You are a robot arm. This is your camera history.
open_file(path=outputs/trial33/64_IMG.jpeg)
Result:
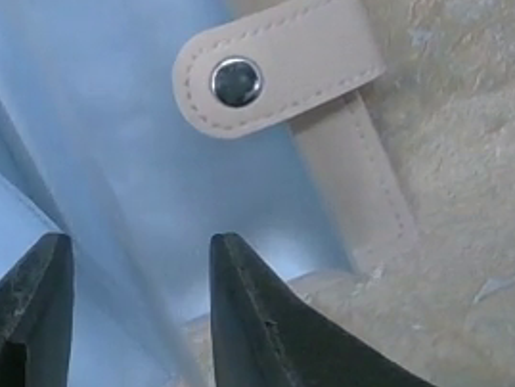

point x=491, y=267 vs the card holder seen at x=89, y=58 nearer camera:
The card holder seen at x=89, y=58
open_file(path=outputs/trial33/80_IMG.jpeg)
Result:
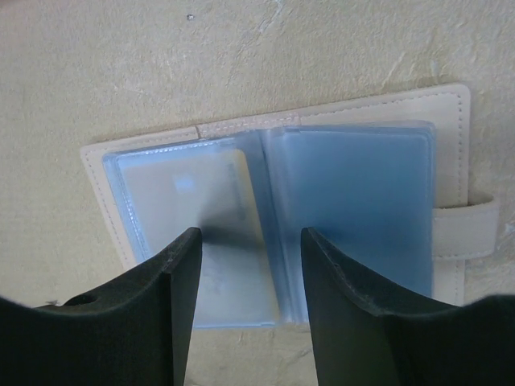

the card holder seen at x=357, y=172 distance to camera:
13.4 cm
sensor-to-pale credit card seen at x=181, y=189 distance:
15.3 cm
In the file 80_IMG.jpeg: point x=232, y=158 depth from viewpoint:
14.3 cm
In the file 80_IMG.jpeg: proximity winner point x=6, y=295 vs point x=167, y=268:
Point x=167, y=268
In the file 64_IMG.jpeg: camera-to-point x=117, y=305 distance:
18.6 cm
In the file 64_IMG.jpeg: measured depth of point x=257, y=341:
9.6 cm
